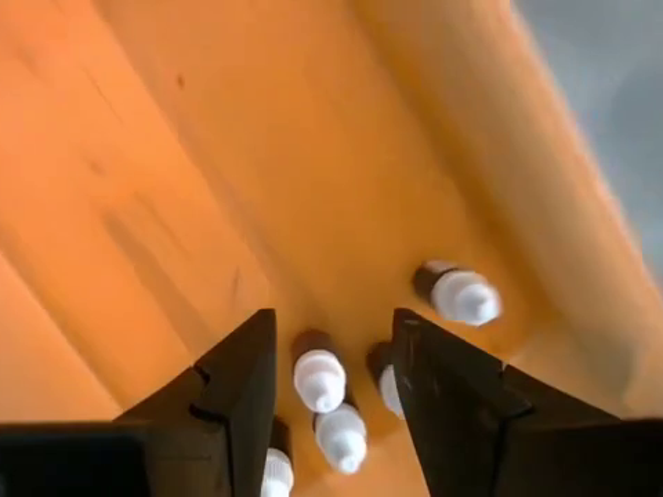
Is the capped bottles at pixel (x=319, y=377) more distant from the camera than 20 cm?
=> no
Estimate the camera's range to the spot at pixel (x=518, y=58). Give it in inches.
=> From the viewpoint of this photo, the spot at pixel (x=518, y=58) is 5.4 in away.
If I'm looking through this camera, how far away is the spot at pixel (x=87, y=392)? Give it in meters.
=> Measured from the camera, the spot at pixel (x=87, y=392) is 0.180 m away.
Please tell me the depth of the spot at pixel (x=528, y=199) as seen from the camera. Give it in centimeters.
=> The z-distance from the camera to the spot at pixel (x=528, y=199) is 15.9 cm.
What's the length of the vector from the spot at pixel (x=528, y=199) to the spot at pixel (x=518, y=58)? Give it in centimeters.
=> The spot at pixel (x=528, y=199) and the spot at pixel (x=518, y=58) sit about 4.7 cm from each other.
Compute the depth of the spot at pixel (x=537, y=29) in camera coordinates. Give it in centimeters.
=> In camera coordinates, the spot at pixel (x=537, y=29) has a depth of 19.2 cm.
